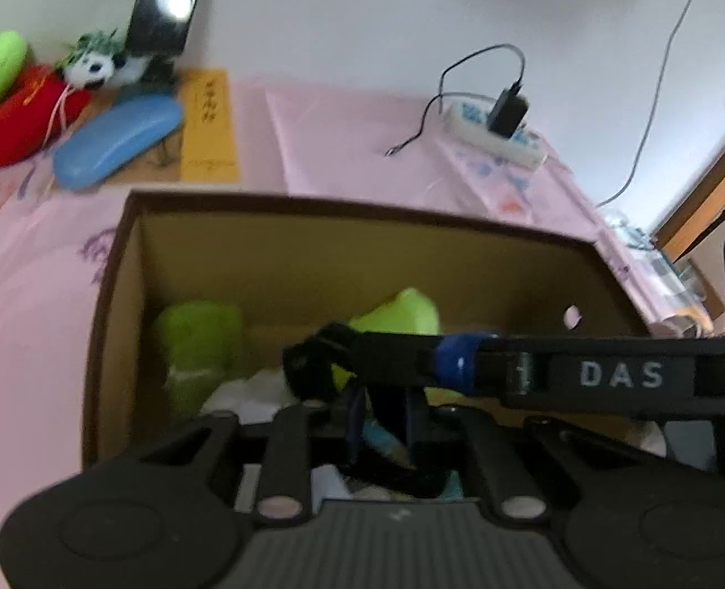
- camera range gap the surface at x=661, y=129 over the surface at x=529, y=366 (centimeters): 72.8
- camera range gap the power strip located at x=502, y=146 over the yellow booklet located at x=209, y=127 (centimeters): 18.6
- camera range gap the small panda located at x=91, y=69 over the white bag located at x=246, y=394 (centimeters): 12.7
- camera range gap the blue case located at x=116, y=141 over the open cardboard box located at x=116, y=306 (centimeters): 14.2
